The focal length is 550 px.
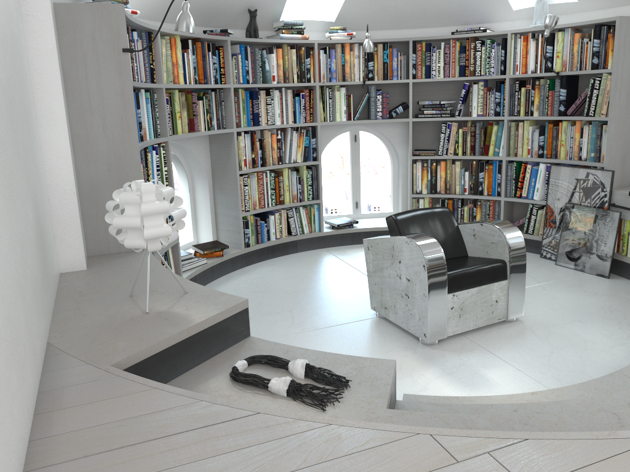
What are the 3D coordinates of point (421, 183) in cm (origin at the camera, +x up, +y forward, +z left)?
(38, 578, -113)

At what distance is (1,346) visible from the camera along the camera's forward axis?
1.23 metres

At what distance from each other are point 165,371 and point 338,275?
9.41 feet

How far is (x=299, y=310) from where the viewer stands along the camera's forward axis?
13.2 feet

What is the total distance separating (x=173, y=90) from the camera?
4.23 metres

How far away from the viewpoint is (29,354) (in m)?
1.58

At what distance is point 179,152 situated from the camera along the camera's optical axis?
4.94 metres

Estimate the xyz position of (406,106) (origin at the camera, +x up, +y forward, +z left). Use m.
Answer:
(1.14, 5.47, -0.92)

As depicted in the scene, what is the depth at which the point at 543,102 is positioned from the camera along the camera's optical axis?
16.1 ft

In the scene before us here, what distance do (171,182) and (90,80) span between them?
1.24m

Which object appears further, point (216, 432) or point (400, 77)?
point (400, 77)

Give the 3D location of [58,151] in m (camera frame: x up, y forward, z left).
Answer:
(0.34, 2.70, 1.27)

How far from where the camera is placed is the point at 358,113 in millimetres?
5462

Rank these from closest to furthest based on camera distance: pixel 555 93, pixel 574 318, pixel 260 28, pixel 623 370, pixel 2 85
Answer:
pixel 2 85 → pixel 623 370 → pixel 574 318 → pixel 555 93 → pixel 260 28

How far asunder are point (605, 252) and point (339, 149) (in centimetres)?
2793

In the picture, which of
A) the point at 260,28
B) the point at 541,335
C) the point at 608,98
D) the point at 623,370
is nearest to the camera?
the point at 623,370

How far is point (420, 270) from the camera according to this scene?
3.30 metres

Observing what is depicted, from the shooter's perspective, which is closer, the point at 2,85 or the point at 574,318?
the point at 2,85

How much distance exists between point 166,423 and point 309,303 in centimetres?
270

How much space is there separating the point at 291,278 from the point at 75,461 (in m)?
3.42

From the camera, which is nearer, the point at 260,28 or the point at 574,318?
the point at 574,318

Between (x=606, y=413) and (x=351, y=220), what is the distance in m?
4.12

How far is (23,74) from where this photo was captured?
2280 millimetres
